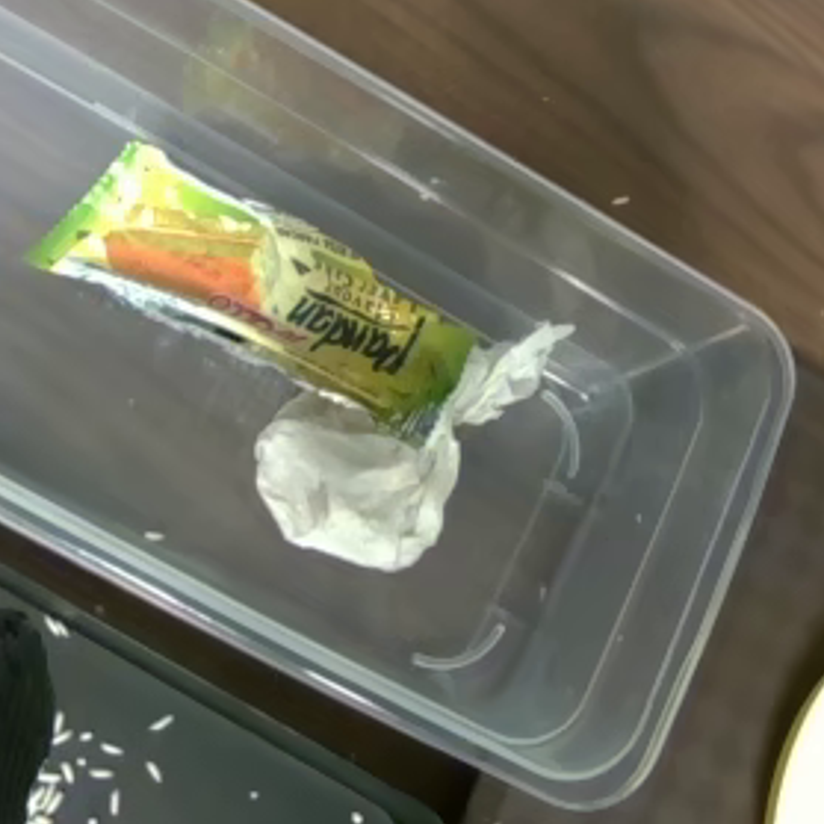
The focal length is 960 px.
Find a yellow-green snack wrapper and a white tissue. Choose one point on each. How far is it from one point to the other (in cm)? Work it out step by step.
Yellow-green snack wrapper: pixel (208, 258), depth ≈ 30.1 cm
White tissue: pixel (352, 482), depth ≈ 28.4 cm
Difference across the image ≈ 8.2 cm
Depth difference = 30.1 - 28.4 = 1.7 cm
Total distance = √(difference across the image² + depth difference²) = √(8.2² + 1.7²) = 8.4 cm
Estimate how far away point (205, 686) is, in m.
0.29
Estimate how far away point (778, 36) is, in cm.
42.2
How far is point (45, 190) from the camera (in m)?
0.32
